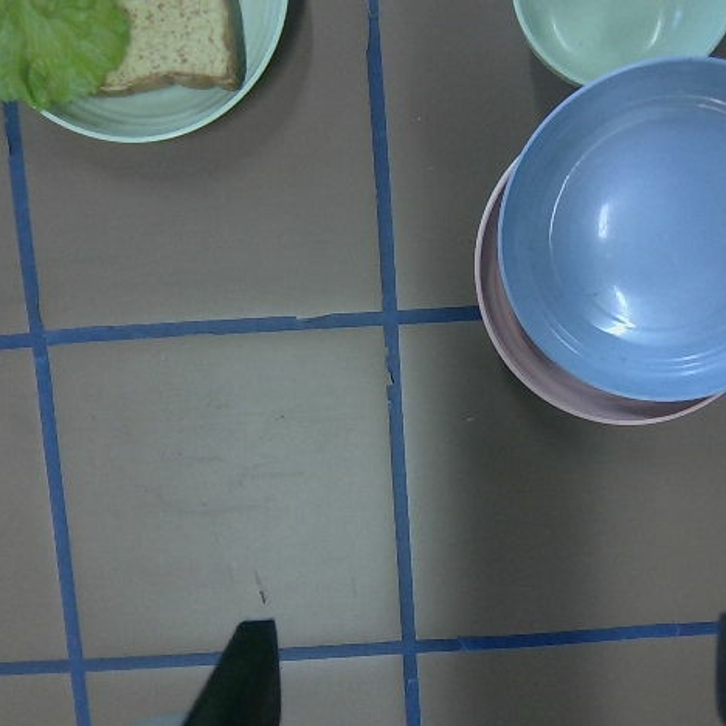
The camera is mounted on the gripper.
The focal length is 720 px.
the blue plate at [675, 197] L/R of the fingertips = right
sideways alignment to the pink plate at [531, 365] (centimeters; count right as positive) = +4.8
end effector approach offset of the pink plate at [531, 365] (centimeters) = 32.7
